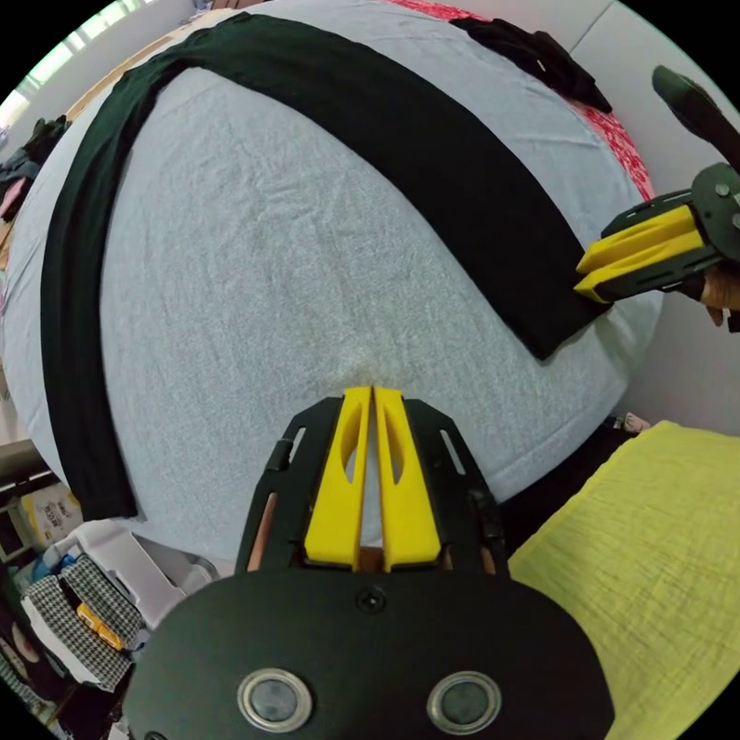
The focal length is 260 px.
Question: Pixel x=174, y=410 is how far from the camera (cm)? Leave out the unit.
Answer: 20.8

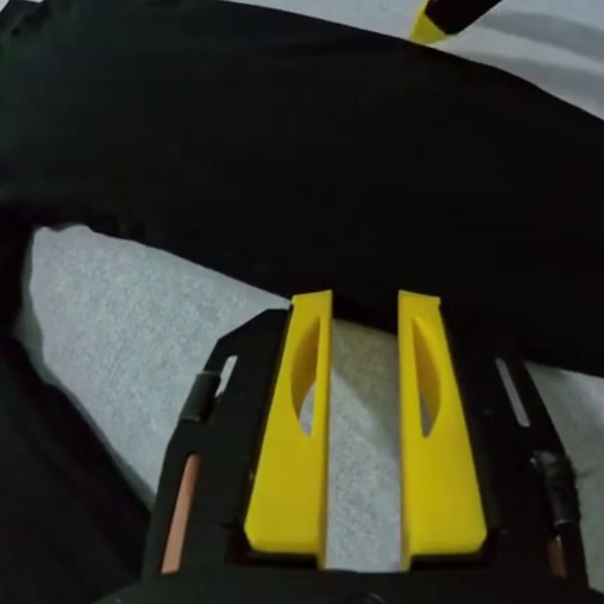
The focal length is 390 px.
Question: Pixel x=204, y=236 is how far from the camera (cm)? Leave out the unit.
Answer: 23.7

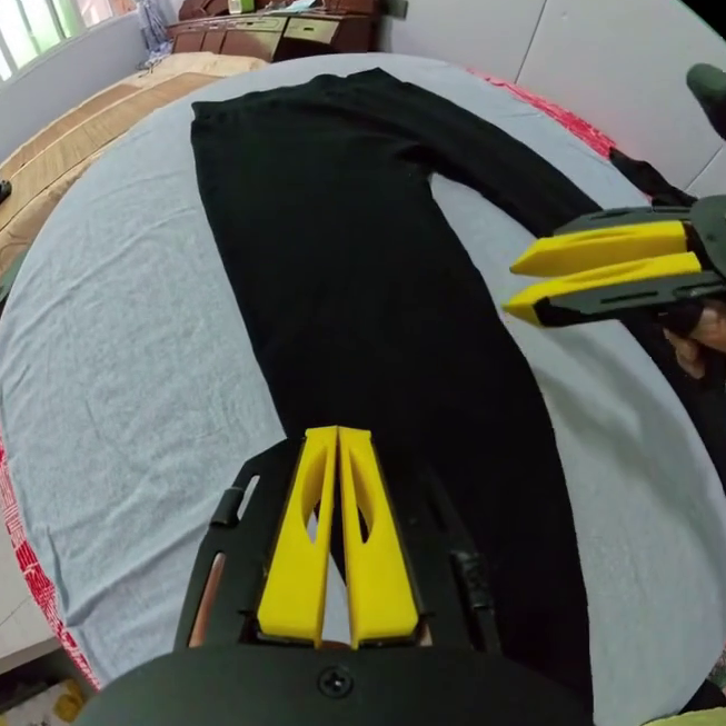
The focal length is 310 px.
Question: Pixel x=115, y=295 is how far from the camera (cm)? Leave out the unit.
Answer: 27.0

